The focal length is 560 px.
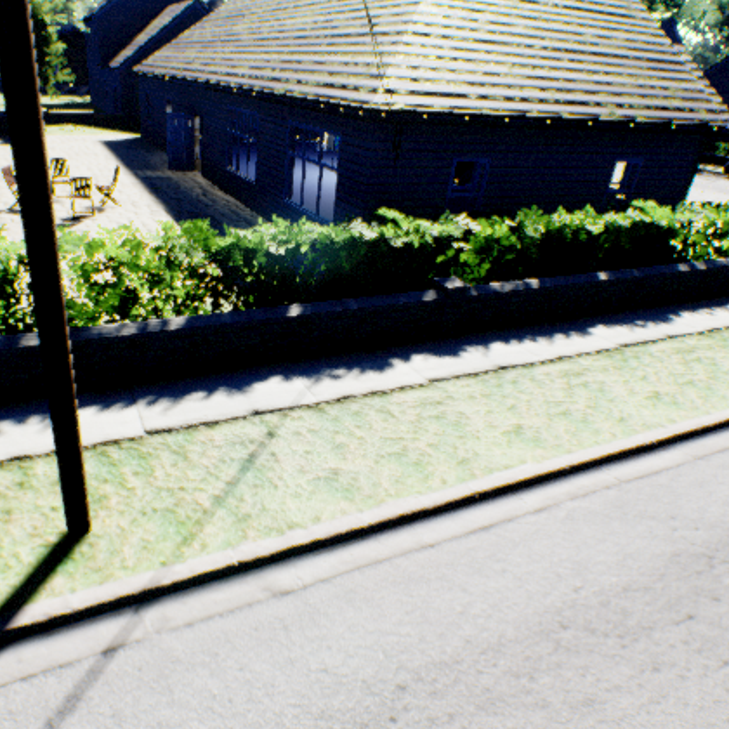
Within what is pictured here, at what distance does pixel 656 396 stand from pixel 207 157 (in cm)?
1727

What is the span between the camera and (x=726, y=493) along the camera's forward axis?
7003 mm

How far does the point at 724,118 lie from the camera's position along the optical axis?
15.8 meters

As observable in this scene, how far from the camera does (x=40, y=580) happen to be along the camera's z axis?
4309 mm

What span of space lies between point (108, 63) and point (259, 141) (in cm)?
3095

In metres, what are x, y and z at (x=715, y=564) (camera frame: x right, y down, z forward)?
(3.30, 1.90, 5.92)

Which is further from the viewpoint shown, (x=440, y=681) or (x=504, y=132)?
(x=504, y=132)

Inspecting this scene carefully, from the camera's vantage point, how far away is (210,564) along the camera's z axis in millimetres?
4743

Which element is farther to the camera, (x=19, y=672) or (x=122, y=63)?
(x=122, y=63)

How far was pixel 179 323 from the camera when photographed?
7240mm

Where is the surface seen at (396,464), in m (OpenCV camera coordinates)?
(0.31, 1.11, 6.38)

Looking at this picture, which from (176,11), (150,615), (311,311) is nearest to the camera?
(150,615)

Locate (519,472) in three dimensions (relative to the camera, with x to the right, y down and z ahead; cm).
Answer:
(168, 120, 658)

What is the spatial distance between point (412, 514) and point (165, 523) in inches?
95.4

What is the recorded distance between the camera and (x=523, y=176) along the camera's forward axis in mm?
13214

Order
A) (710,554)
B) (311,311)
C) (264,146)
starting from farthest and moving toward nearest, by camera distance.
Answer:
(264,146) → (311,311) → (710,554)

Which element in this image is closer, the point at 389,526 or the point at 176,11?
the point at 389,526

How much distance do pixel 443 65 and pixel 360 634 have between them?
11.2 metres

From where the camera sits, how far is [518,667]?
455 cm

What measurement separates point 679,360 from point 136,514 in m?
8.92

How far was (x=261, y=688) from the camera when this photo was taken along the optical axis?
4028 millimetres

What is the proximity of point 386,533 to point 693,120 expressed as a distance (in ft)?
48.0

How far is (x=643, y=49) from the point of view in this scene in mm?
15694
